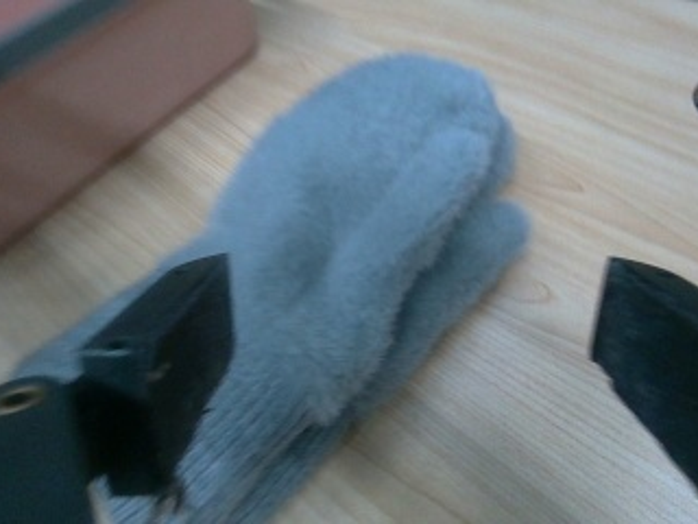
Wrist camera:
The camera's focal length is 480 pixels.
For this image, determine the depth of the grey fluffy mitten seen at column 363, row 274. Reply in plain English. That's 6.9 inches.
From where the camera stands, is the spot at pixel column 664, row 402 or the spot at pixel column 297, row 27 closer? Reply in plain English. Pretty sure it's the spot at pixel column 664, row 402.
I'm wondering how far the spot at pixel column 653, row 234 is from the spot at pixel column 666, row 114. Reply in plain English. My estimate is 3.4 inches.
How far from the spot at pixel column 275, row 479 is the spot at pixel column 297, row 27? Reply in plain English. roughly 12.1 inches
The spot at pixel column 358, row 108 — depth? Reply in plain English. It's roughly 7.9 inches from the lens.
